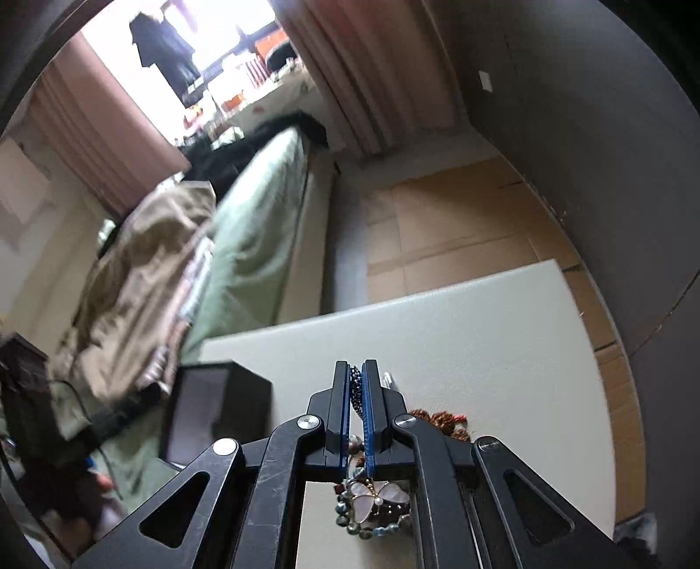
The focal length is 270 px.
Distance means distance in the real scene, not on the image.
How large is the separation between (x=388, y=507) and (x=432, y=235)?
879 millimetres

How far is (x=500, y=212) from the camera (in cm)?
81.2

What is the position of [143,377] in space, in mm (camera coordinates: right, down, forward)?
(-332, 120, 319)

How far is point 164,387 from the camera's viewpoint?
323mm

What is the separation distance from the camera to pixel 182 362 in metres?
0.363

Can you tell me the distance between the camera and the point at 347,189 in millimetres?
1310

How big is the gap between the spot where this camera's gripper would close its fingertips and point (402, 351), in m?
0.101

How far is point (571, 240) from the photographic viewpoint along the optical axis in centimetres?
62.5

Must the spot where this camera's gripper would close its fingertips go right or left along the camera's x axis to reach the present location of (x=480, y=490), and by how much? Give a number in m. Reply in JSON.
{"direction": "right", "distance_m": 0.034}

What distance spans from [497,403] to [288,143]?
3.321ft

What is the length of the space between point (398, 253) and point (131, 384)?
0.850m

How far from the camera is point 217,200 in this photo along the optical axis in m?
0.739

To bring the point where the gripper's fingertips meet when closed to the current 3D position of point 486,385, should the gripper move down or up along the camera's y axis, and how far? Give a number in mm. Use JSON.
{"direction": "down", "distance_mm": 25}

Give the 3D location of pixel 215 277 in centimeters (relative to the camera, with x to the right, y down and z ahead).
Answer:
(-26.7, -4.6, 47.2)

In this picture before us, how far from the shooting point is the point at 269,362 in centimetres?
28.0

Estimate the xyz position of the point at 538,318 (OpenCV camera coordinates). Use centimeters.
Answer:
(14.7, 1.4, 17.7)

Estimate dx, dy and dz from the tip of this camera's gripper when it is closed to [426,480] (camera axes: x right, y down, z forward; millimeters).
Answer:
(17, 9, -74)

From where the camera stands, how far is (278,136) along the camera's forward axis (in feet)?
2.991

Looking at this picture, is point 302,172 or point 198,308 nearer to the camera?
point 198,308

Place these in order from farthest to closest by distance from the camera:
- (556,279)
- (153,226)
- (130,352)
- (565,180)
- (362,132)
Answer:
(362,132), (565,180), (153,226), (130,352), (556,279)

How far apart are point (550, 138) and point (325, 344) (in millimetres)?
829

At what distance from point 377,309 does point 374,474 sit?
0.191 meters

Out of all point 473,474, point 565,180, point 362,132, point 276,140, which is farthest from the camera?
point 362,132

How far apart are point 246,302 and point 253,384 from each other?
29.2 centimetres

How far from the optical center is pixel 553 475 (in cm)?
11.3

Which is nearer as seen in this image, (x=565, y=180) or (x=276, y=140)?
(x=565, y=180)

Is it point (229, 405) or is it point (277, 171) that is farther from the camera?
point (277, 171)
